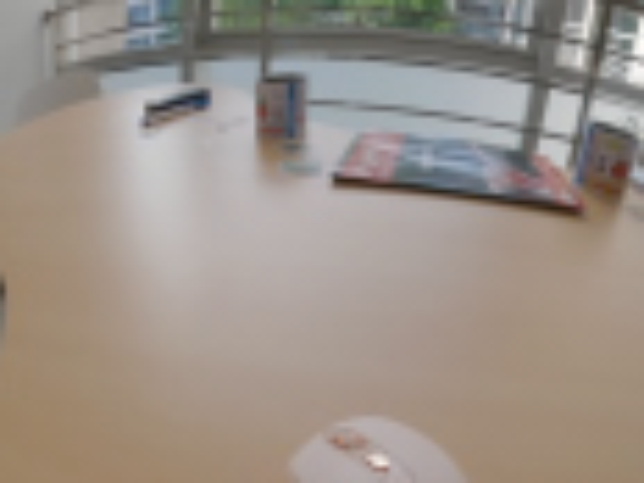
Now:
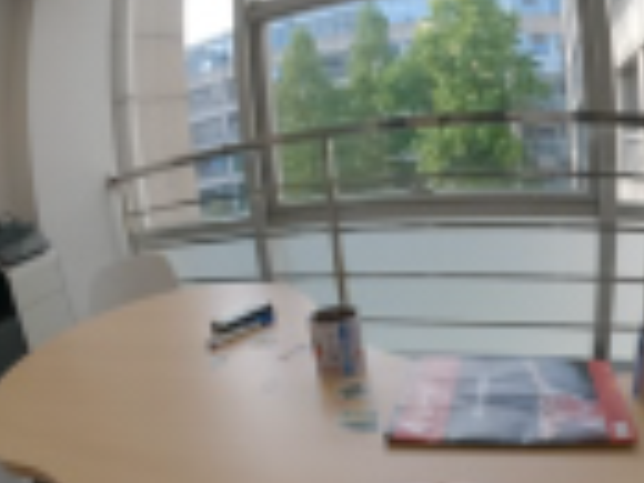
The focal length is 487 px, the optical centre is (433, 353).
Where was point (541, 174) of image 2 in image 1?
[483, 24]
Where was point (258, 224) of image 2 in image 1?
[186, 50]
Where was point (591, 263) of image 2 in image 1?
[519, 114]
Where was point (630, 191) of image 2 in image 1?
[570, 55]
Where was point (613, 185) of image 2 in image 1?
[554, 46]
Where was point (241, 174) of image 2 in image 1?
[175, 5]
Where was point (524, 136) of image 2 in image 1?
out of view
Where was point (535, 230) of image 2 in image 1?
[468, 75]
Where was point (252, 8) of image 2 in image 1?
out of view
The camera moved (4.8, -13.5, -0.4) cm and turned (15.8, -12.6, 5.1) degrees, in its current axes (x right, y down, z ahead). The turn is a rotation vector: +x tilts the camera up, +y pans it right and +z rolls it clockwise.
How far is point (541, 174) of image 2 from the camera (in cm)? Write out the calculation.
In image 1: (483, 24)
Lens distortion: too large to triangulate
Estimated depth ≈ 174.6 cm
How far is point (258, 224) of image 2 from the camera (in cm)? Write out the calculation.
In image 1: (186, 50)
Lens distortion: too large to triangulate
Estimated depth ≈ 216.7 cm
